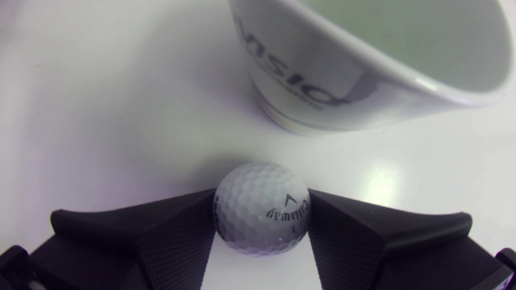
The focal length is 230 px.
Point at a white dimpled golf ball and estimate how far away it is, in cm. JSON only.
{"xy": [261, 212], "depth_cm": 10.0}
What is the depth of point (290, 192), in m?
0.107
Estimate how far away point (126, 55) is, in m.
0.127
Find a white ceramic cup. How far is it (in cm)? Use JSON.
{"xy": [333, 76], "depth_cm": 3.4}
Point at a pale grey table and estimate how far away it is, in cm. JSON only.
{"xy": [80, 115], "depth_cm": 12.1}
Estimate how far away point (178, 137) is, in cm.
12.1
